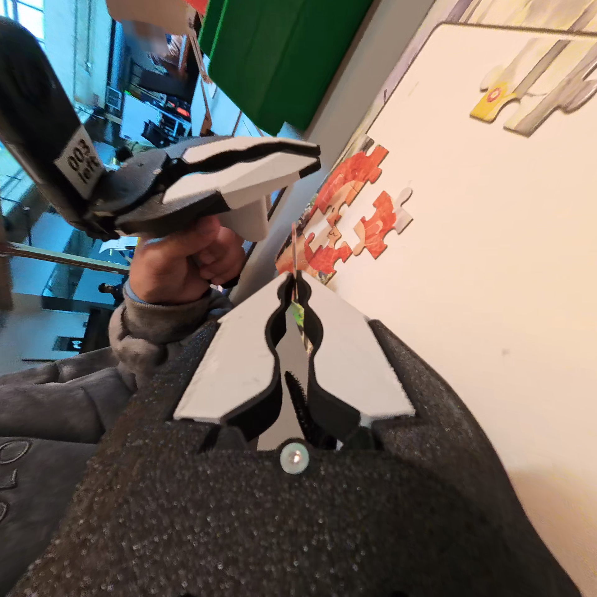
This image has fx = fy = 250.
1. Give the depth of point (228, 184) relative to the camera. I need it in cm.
15.3 cm
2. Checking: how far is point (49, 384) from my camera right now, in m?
0.312 m
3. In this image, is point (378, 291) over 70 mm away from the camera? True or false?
true
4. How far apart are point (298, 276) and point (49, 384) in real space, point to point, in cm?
38.0 cm
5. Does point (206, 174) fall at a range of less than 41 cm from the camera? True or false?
true
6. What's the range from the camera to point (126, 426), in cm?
6.1 cm
